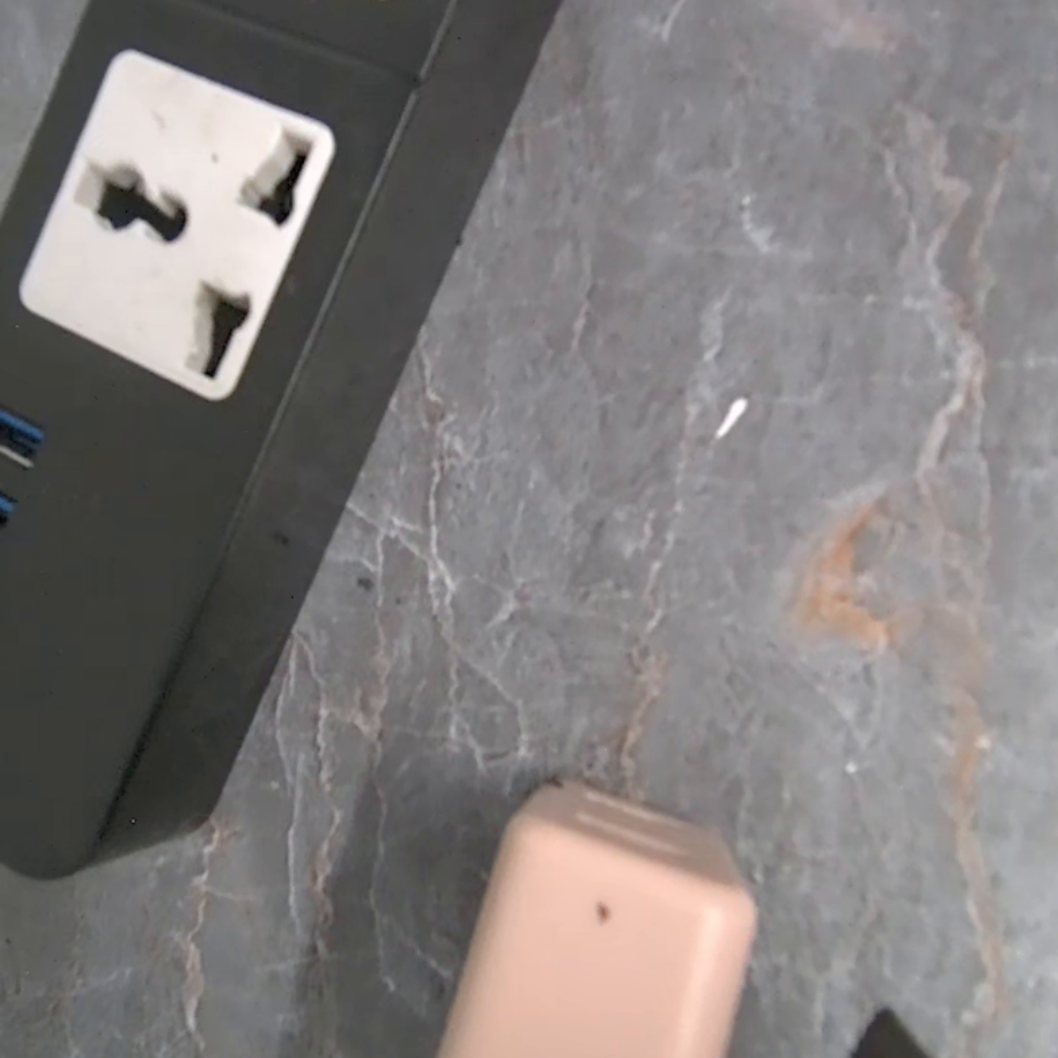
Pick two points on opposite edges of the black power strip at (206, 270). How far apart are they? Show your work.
Physical size ≈ 5.6 cm
Edges: (14, 189), (407, 356)
Size in pixels = √((407 − 14)² + (356 − 189)²) = 427 px
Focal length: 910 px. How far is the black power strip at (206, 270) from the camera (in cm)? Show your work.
Distance from the camera = focal length × physical size / size in pixels = 910 × 5.6 / 427 = 11.9 cm
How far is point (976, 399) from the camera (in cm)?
11.8
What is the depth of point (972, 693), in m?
0.12
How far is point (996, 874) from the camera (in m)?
0.12
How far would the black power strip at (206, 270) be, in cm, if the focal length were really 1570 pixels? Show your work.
Distance from the camera = focal length × physical size / size in pixels = 1570 × 5.6 / 427 = 20.6 cm
